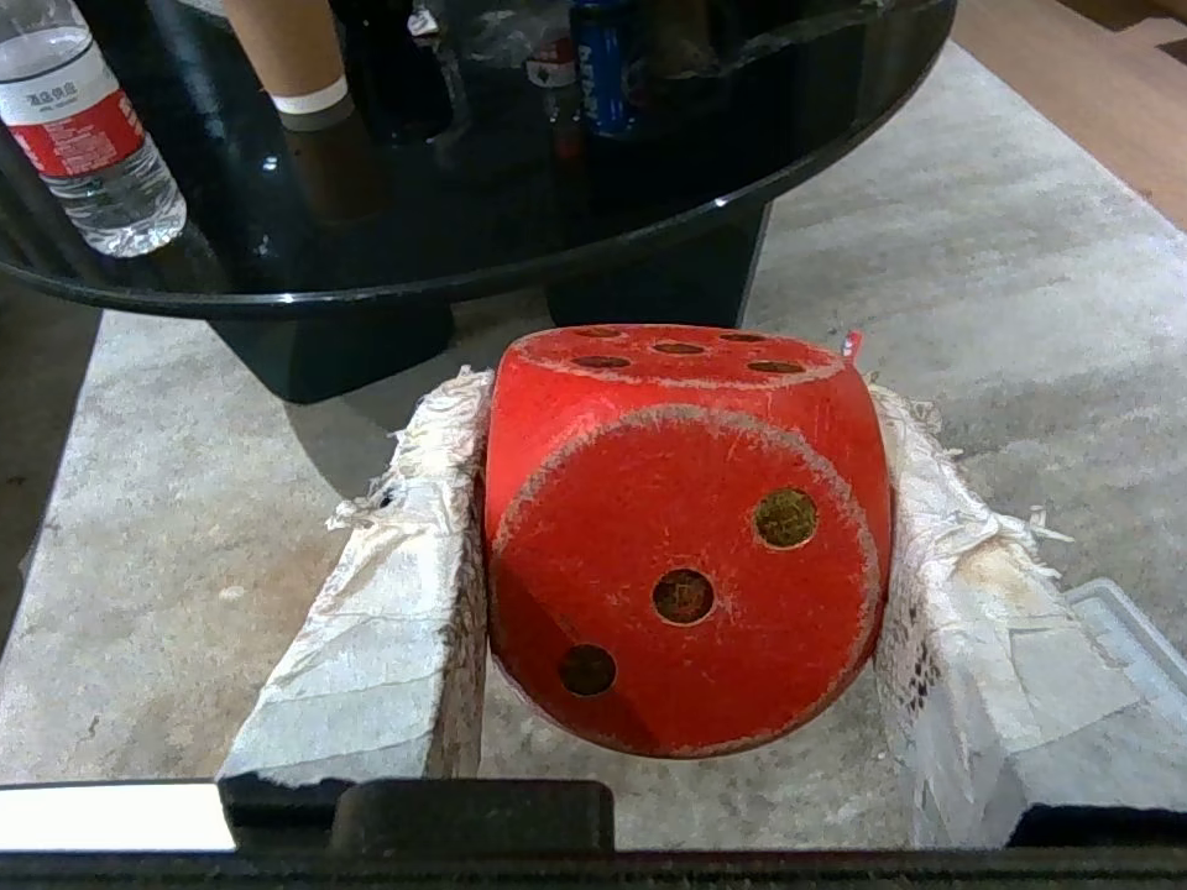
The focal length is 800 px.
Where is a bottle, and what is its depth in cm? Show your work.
Position in the image: (20, 41)
Endpoints: (17, 140), (114, 77)
Size in pixels = sqrt((114 - 17)^2 + (140 - 77)^2) = 116 px
True size ≈ 6.5 cm
Depth = focal length * true size / size in pixels = 800 * 6.5 / 116 = 44.8 cm
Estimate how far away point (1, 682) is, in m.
0.815
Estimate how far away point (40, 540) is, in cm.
92.8
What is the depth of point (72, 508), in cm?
95.4
